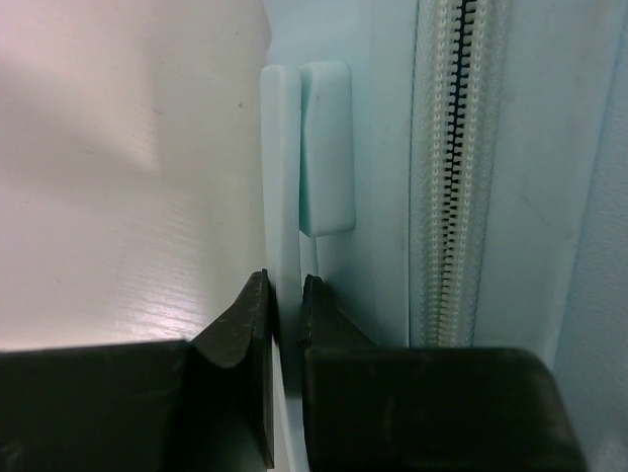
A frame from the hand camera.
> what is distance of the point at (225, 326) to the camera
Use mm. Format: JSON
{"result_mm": 94}
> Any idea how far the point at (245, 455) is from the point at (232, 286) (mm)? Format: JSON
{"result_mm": 135}
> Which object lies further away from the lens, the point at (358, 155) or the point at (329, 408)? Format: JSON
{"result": "point at (358, 155)"}
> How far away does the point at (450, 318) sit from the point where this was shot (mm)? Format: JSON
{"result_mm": 114}
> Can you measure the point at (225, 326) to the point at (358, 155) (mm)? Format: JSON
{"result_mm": 60}
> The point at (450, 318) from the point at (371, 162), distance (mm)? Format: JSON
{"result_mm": 50}
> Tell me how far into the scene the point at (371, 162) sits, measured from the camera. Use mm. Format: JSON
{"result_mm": 112}
